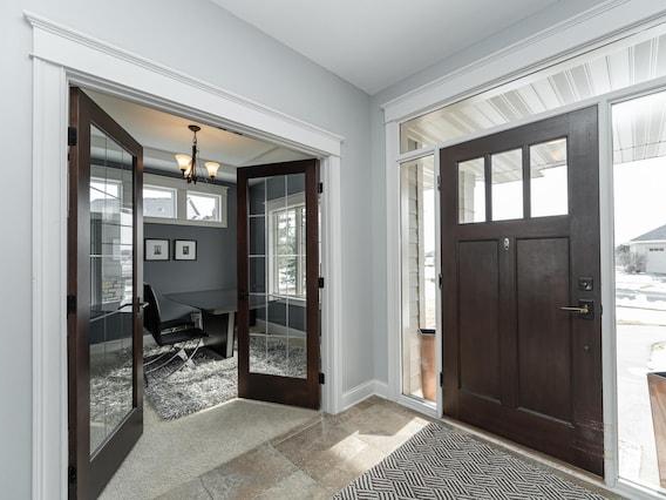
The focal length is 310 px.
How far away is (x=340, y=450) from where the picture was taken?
212cm

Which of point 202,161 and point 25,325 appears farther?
point 202,161

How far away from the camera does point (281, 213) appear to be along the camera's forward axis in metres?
2.84

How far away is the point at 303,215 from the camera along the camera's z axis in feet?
9.08

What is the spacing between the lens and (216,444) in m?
2.21

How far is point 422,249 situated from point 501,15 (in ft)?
5.71

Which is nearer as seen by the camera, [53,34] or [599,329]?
[53,34]

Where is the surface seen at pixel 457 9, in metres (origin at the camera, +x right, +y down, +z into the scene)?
(0.80, -1.54, 1.99)

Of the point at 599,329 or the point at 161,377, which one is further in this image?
the point at 161,377

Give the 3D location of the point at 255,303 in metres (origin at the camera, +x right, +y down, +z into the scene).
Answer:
(-0.71, 0.49, 2.89)

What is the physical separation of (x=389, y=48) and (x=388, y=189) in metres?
1.09

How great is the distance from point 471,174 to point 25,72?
2.58 meters

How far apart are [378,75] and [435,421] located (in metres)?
2.92

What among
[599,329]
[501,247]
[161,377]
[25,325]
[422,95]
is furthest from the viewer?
[161,377]

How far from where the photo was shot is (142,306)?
2285mm

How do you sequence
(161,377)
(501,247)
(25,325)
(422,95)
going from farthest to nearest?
(161,377), (422,95), (501,247), (25,325)

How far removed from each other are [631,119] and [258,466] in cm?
301

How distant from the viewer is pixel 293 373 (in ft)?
9.16

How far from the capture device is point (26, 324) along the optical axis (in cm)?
138

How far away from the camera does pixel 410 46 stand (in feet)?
7.68

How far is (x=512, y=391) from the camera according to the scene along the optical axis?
212 cm

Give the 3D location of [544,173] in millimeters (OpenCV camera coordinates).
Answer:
(1373, -497, 2001)

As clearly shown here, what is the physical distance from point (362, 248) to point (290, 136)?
1.19 metres
